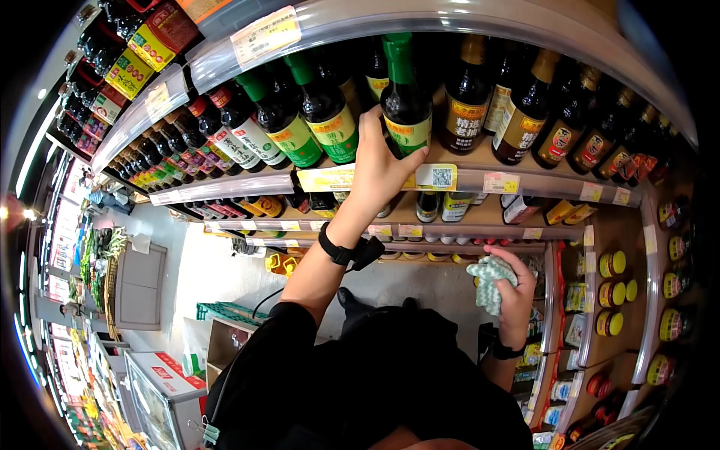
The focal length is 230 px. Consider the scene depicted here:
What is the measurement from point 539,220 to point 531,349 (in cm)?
101.6

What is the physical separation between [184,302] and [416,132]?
276.1 centimetres

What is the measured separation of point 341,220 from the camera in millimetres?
351

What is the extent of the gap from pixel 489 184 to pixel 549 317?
88.5cm

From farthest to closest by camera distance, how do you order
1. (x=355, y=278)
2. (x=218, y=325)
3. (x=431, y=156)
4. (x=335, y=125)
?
(x=355, y=278) > (x=218, y=325) > (x=431, y=156) > (x=335, y=125)

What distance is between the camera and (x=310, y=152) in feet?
1.268

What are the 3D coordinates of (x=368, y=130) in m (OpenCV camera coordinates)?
(0.014, -0.133, 0.292)

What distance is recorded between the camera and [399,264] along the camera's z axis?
5.180 ft

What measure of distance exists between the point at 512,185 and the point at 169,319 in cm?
325.9

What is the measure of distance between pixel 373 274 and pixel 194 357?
1.320m

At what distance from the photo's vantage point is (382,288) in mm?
1580

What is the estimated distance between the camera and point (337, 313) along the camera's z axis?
61.52 inches

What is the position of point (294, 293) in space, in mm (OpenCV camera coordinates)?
(-114, 116, 395)

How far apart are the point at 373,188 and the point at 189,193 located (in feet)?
1.886

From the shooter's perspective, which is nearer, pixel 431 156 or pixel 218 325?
pixel 431 156

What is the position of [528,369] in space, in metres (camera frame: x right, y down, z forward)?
(1.060, 0.877, 0.940)

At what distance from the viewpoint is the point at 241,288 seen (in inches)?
71.38

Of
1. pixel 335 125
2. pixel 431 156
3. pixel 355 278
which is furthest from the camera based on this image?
pixel 355 278

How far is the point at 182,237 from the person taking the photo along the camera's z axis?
2284 millimetres

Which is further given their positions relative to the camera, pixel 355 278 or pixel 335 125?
pixel 355 278

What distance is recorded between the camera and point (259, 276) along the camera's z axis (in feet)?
6.017

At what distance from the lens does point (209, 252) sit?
6.589 ft

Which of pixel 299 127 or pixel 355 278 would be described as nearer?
pixel 299 127
